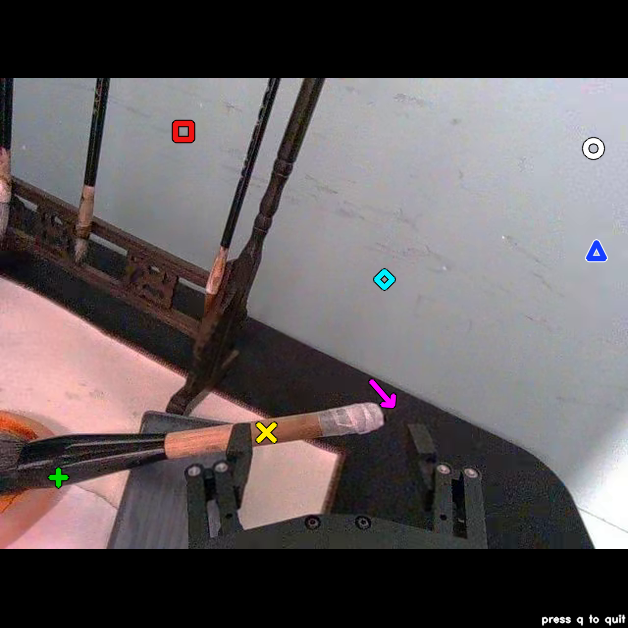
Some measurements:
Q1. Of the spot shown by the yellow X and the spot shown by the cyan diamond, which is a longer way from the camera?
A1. the spot shown by the cyan diamond

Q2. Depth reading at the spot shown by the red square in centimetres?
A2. 43.7 centimeters

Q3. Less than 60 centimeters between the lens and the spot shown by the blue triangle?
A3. yes

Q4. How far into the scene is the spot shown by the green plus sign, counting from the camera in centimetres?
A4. 18.9 centimeters

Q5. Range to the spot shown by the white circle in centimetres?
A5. 34.0 centimeters

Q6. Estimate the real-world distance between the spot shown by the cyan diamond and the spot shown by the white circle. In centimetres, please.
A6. 22.2 centimeters

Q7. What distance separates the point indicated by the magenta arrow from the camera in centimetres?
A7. 43.3 centimeters

